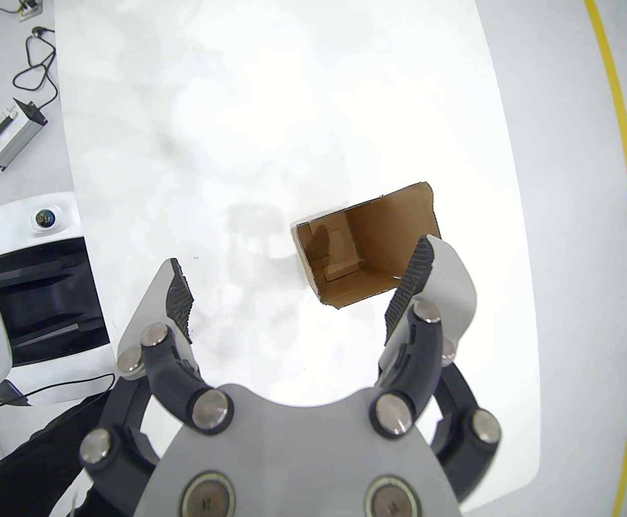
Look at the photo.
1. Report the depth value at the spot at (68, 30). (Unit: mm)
249 mm
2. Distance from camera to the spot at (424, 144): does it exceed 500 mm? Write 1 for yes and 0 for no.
0
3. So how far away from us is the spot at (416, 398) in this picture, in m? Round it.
0.07 m
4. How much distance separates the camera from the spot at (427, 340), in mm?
78 mm
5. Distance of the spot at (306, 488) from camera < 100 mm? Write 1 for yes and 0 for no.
1
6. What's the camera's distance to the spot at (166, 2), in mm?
263 mm
